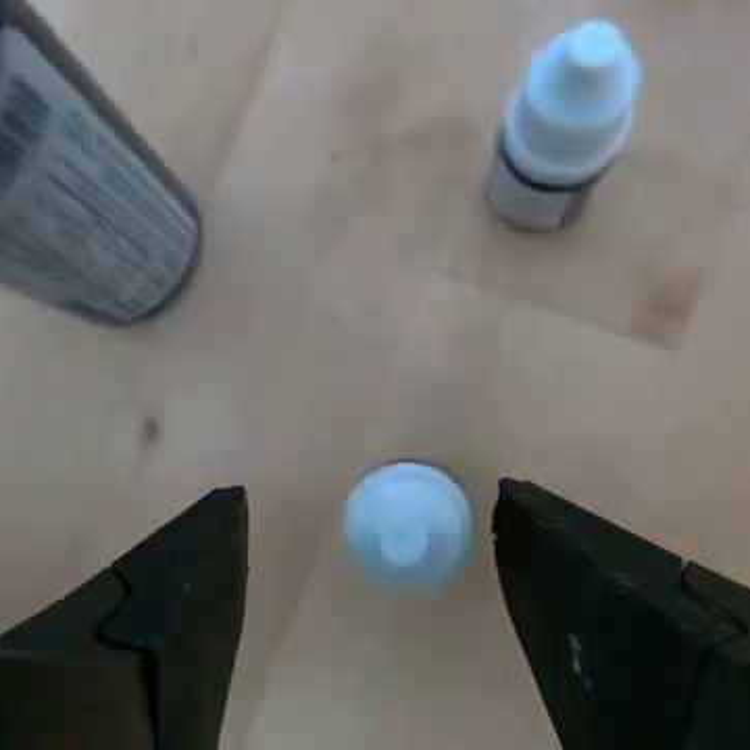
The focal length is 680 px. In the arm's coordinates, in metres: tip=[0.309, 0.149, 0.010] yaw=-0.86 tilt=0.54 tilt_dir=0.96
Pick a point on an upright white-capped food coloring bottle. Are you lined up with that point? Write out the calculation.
Upright white-capped food coloring bottle: at (409, 523)
Where the gripper would land: (366, 499)
Error right in the picture ≈ 0.007 m
Error up in the picture ≈ -0.004 m
Picture right, in the arm's axes = (cos(yaw), sin(yaw)) = (cos(-0.86), sin(-0.86)) = (0.652, -0.758)
Picture up, in the arm's axes = (-sin(yaw), cos(yaw)) = (0.758, 0.652)
Move = error right * picture right + error up * picture up = 0.007 * (0.652, -0.758) + (-0.004) * (0.758, 0.652) = (0.002, -0.008) m
New position = tip + move = (0.309, 0.149) + (0.002, -0.008) = (0.311, 0.141) m
Length of the move = sqrt(0.002^2 + (-0.008)^2) = 0.008 m
Lined up (within 0.02 m)? 0.008 < 0.02, so yes
